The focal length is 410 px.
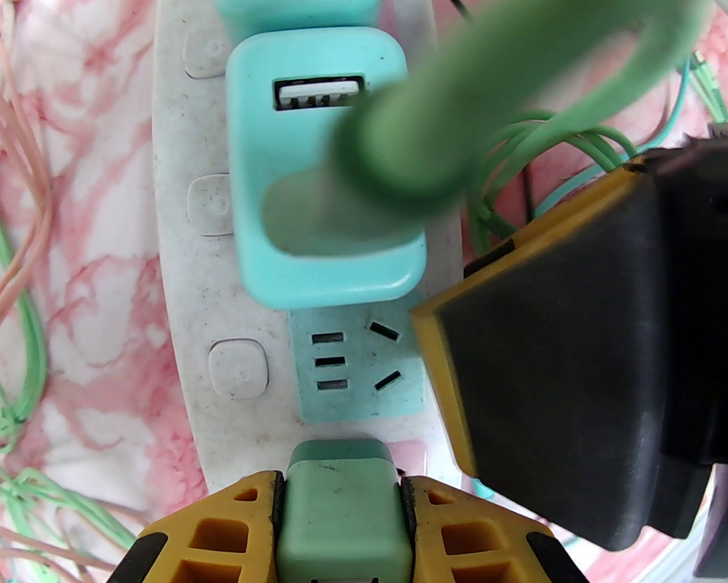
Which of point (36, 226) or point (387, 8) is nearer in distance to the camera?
point (387, 8)

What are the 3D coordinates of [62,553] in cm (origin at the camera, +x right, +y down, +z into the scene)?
(-17.0, 15.2, 14.6)

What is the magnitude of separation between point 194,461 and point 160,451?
15 millimetres

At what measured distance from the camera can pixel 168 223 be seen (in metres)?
0.10

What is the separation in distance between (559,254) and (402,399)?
72mm

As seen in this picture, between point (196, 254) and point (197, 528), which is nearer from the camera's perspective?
point (197, 528)

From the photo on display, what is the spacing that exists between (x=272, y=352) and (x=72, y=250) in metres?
0.09

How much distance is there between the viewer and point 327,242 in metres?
0.05

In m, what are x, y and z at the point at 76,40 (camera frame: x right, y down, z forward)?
(-0.112, -0.100, 0.107)

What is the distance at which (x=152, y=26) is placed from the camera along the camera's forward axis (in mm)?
110

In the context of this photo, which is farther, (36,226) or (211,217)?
(36,226)

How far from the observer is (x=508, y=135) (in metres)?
0.12

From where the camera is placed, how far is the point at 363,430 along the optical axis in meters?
0.11

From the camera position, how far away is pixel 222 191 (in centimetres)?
9.4

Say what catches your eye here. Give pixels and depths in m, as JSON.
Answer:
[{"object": "green plug", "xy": [340, 514], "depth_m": 0.068}, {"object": "white power strip", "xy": [179, 267], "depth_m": 0.097}, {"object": "teal plug", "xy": [270, 150], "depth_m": 0.049}]

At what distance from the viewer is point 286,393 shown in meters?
0.10

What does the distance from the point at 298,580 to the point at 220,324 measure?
0.06m

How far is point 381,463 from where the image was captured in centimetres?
8.3
